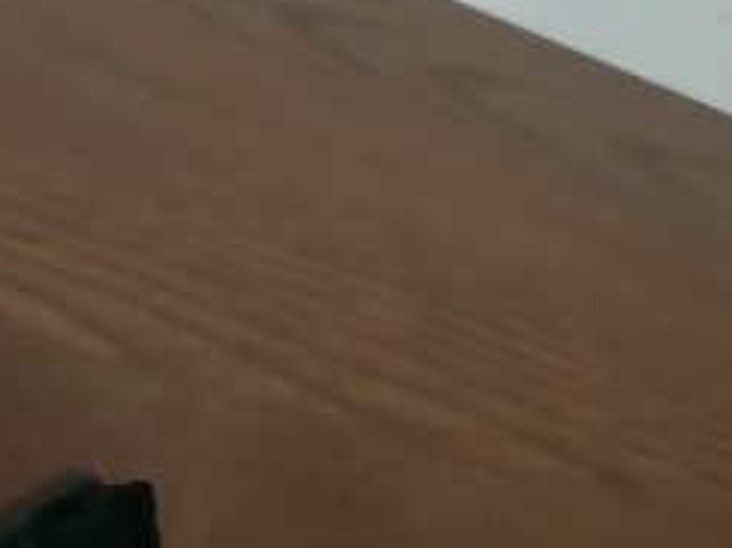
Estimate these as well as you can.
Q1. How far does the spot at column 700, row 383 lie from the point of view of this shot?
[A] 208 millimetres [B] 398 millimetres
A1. B

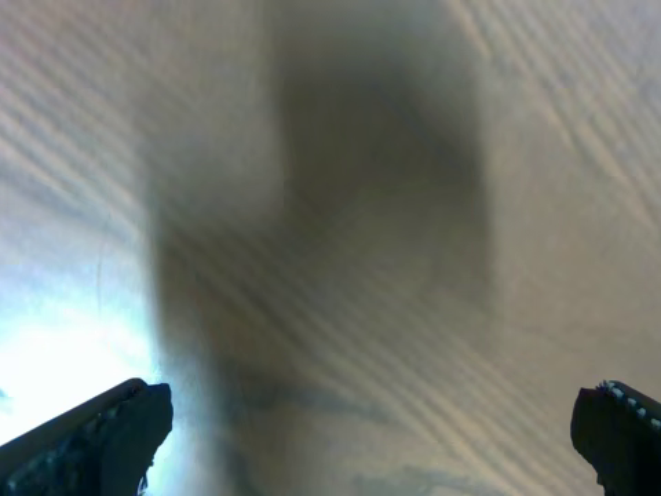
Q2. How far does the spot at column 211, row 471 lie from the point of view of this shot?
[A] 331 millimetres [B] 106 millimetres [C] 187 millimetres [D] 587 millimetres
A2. C

